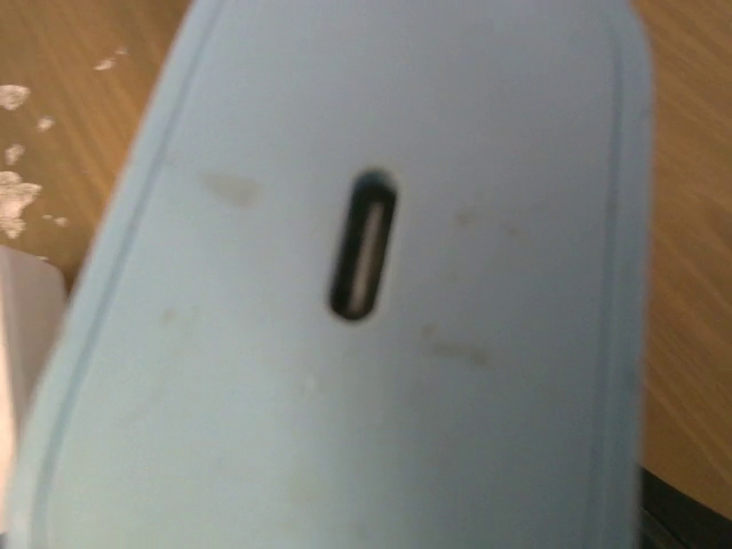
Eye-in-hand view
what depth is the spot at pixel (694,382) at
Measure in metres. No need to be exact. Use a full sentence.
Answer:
The spot at pixel (694,382) sits 0.14 m from the camera.
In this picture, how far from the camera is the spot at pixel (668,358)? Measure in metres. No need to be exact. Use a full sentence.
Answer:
The picture puts the spot at pixel (668,358) at a depth of 0.14 m.
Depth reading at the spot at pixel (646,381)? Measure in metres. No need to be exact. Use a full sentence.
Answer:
The spot at pixel (646,381) is at a depth of 0.14 m.
